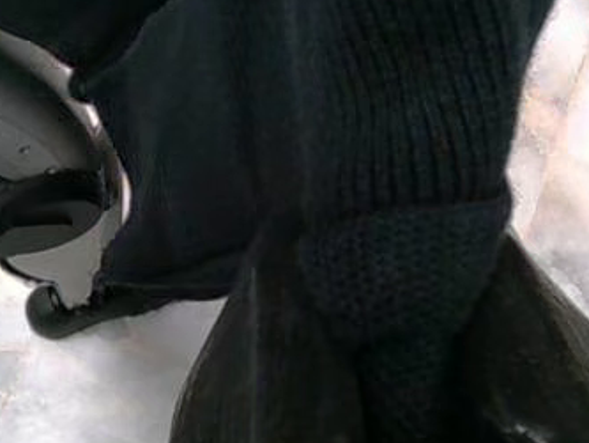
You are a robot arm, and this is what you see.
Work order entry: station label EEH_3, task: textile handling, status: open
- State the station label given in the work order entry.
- EEH_3
- Give me the range from the camera to the point at pixel column 411, row 78. Tell me briefly.
- Approximately 60 mm.
- Answer this for the image: the surface at column 559, row 217 closer to the camera than the surface at column 386, row 387?
- no
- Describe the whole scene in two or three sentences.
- A dark knitted or cloth item fills much of the view, hanging in front of a pale, mottled surface. Two dark, tapered shapes flank its lower end, and part of a shiny, curved object with black parts shows at the left edge.
- Which is closest to the camera between the surface at column 377, row 411 and the surface at column 542, row 201? Tell me briefly.
- The surface at column 377, row 411.
- Between the surface at column 377, row 411 and the point at pixel column 411, row 78, what's the distance? Tell me briefly.
- Looks like 28 mm.
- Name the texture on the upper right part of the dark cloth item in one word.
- Ribbed
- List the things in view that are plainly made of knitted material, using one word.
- Garment
